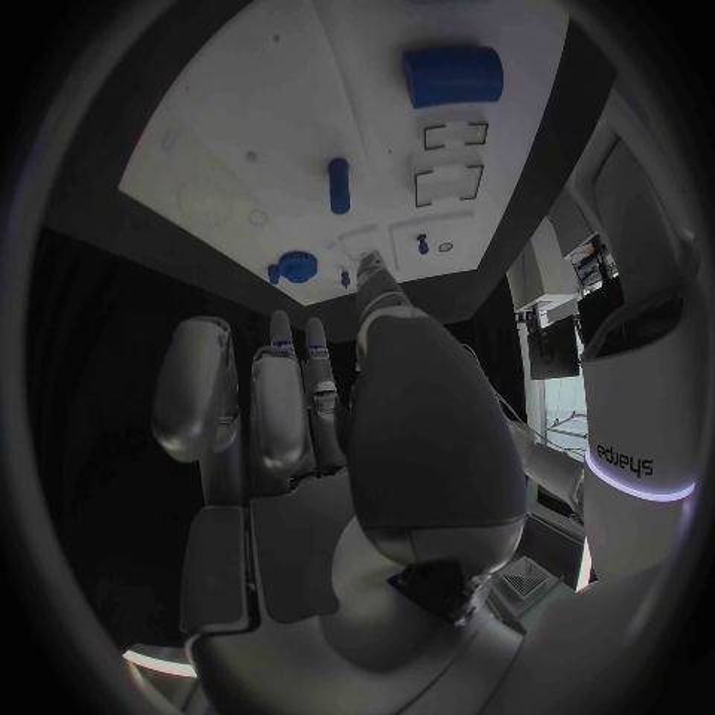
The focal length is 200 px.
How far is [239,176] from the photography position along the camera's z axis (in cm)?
12.8

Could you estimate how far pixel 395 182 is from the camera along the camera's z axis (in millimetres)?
173

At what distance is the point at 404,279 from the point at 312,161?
0.275 meters

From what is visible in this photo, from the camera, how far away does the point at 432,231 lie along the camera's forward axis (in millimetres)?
238

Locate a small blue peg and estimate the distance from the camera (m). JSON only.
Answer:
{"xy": [338, 185], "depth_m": 0.134}

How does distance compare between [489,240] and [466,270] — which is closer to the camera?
[489,240]

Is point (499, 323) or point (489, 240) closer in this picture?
point (489, 240)

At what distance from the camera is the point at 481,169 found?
0.129m

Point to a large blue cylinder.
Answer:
[452, 76]

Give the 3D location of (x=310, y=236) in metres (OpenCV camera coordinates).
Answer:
(-0.054, -0.125, 0.236)

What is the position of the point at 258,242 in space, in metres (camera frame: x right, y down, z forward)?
(-0.124, -0.122, 0.229)

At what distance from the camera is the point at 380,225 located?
0.232 m

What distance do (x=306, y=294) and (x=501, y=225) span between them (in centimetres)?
36.4

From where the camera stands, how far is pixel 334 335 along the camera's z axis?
69.9 centimetres

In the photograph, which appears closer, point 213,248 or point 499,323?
point 213,248

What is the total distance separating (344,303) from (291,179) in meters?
0.319

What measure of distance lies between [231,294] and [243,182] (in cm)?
25.3

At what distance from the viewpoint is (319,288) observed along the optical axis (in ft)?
1.239

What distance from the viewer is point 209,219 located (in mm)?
172
